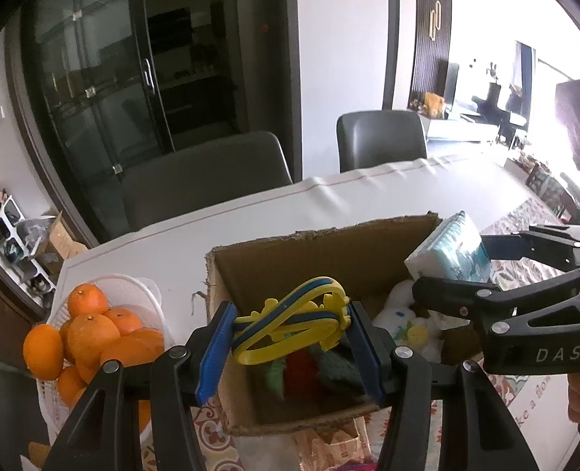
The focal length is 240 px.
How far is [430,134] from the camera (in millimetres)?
2114

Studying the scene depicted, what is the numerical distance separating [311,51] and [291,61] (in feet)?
0.420

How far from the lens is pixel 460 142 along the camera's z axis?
7.609ft

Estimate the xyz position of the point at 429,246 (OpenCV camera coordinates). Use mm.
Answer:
(74, 5, 112)

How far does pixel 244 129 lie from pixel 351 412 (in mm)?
1541

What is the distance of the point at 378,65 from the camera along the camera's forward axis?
113.1cm

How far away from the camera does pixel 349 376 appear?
170mm

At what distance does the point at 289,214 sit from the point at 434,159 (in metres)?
0.517

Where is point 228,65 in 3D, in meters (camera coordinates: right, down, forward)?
(-0.348, -0.966, 1.082)

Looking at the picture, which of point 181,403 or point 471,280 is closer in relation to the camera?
point 181,403

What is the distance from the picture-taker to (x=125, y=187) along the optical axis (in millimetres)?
407

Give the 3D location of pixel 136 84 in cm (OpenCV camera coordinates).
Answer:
(-76.3, -77.1, 84.5)

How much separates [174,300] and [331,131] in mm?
1343

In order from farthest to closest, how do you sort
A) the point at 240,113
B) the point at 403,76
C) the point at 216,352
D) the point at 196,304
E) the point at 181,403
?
the point at 403,76
the point at 240,113
the point at 196,304
the point at 216,352
the point at 181,403

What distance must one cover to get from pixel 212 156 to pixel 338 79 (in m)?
1.087

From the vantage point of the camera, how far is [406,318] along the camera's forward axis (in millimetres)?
228

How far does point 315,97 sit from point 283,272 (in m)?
1.252

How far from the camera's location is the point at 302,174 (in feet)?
4.974

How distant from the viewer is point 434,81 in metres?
2.068

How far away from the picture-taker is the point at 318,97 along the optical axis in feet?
3.878

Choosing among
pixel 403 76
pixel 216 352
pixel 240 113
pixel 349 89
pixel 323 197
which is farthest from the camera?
pixel 403 76

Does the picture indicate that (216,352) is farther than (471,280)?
No

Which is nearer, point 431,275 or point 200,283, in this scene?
point 431,275
